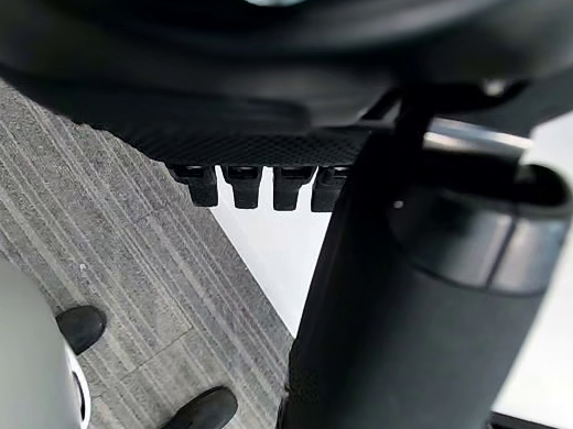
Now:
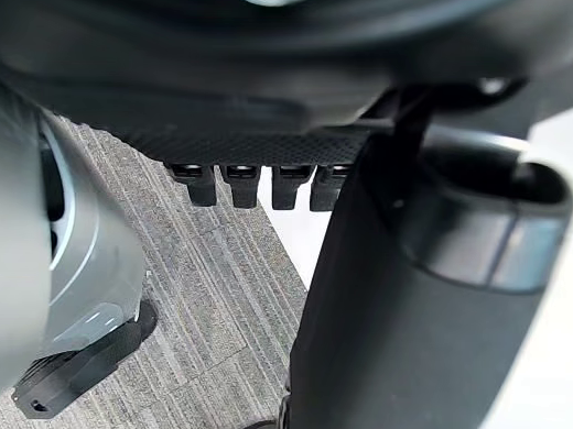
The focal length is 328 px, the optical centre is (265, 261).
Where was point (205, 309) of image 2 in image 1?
[147, 297]
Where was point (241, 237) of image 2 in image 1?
[177, 221]
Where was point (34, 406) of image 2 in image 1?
out of view
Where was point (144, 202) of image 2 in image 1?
[68, 193]
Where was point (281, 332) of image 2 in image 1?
[225, 311]
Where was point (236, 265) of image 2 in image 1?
[174, 250]
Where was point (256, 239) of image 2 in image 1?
[193, 222]
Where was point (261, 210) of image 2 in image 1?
hidden
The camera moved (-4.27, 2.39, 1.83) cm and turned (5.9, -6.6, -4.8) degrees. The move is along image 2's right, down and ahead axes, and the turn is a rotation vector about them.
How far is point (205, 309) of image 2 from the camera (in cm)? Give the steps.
Same point in image 1: (147, 297)
Lens distortion: small
Corrected for the turn = (147, 297) rotated by (-5.9, 6.6, 4.8) degrees = (183, 322)
Parallax in x = 183 − 205 = -22 px
Pixels from centre = 183 − 265 = -82 px
Depth = (focal length × move right − pixels from centre × move ahead) ÷ parallax = (328 × (-4.27) − (-82) × 1.83) ÷ (-22) = (-1400.56 − (-150.06)) ÷ (-22) = -1250.5 ÷ (-22) = 56.8 cm
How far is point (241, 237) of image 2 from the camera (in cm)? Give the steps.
Same point in image 1: (177, 221)
Lens distortion: small
Corrected for the turn = (177, 221) rotated by (-5.9, 6.6, 4.8) degrees = (219, 250)
Parallax in x = 219 − 241 = -22 px
Pixels from centre = 219 − 265 = -46 px
Depth = (focal length × move right − pixels from centre × move ahead) ÷ parallax = (328 × (-4.27) − (-46) × 1.83) ÷ (-22) = (-1400.56 − (-84.18)) ÷ (-22) = -1316.38 ÷ (-22) = 59.8 cm
